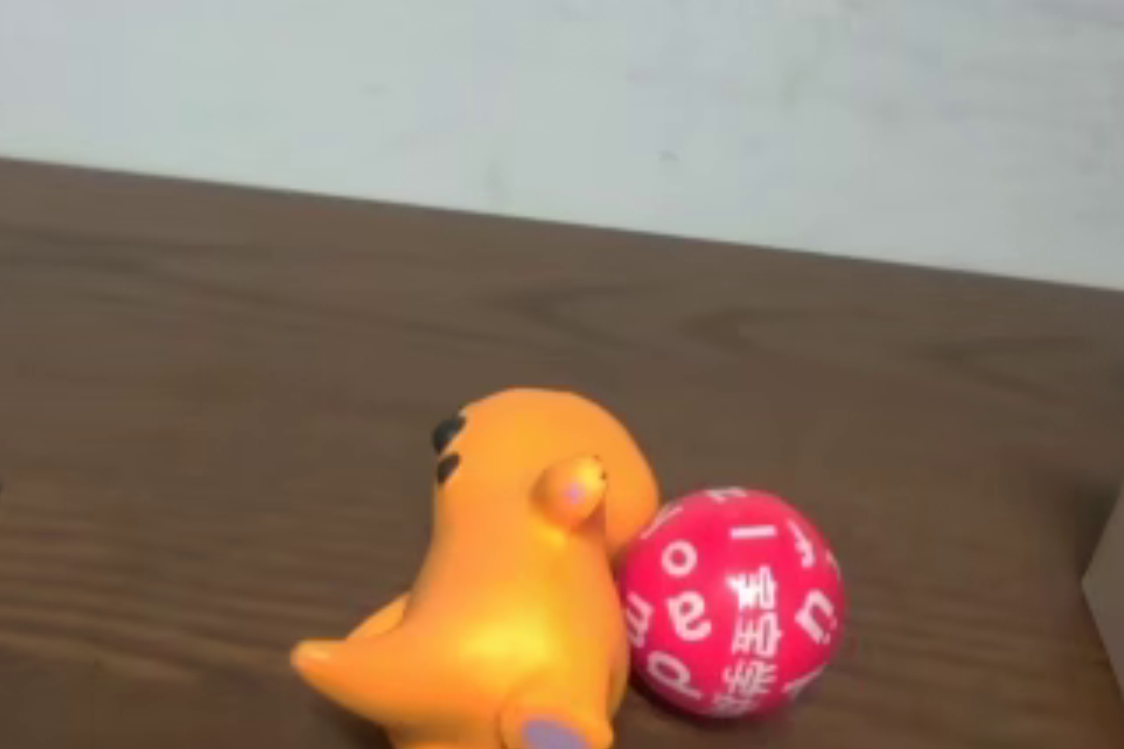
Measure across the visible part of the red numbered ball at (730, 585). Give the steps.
Actual size ≈ 5.9 cm
Edges: (730, 491), (730, 715)
Size in pixels = 715 - 491 = 224 px
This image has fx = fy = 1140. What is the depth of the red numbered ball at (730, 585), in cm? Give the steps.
Depth = focal length · actual size / size in pixels = 1140 · 5.9 / 224 = 30.0 cm
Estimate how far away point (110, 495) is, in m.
0.379
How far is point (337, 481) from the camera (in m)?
0.400
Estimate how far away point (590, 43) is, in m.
0.560
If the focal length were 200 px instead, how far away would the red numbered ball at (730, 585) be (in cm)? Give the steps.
Depth = focal length · actual size / size in pixels = 200 · 5.9 / 224 = 5.3 cm
